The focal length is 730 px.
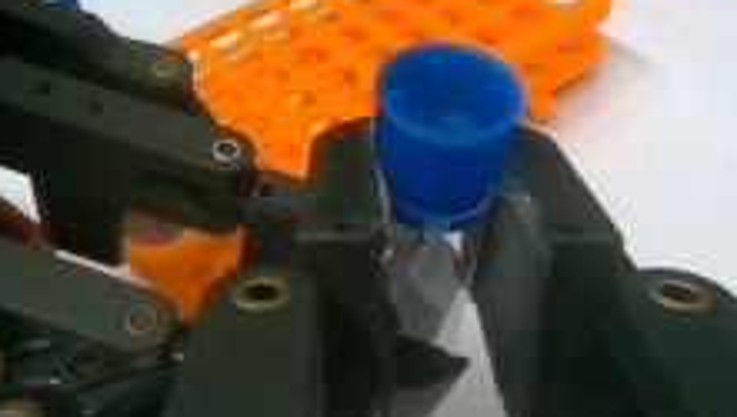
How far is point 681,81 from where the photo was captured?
1.144 ft

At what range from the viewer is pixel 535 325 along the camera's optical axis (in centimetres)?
8.0

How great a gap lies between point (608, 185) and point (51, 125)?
0.25 meters

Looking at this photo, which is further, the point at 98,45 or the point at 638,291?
the point at 98,45

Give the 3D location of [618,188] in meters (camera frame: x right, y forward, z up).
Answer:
(0.106, 0.311, 0.009)

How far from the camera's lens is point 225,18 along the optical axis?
34.7 cm

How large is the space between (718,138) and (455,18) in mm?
129

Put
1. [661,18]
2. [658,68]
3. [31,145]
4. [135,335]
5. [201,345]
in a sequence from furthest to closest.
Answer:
[661,18] → [658,68] → [31,145] → [135,335] → [201,345]

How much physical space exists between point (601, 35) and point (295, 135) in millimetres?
191

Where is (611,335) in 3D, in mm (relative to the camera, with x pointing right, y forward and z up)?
(24, 72, -12)

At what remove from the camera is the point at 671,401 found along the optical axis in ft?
0.20

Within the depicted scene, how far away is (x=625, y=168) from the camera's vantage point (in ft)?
1.04

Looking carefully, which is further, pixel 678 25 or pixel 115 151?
pixel 678 25

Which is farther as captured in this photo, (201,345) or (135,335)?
(135,335)

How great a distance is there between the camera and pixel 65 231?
156 millimetres

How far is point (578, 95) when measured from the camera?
0.35 m

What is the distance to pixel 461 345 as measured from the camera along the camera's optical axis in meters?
0.27

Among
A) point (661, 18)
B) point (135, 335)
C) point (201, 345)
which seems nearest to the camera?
point (201, 345)

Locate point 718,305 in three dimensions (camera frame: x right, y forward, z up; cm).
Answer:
(3.3, 7.0, -0.9)

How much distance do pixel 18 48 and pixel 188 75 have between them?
32 mm

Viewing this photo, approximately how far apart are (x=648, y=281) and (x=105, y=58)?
10.3 cm

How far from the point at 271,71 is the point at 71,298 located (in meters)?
0.22

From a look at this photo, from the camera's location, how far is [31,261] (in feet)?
0.35
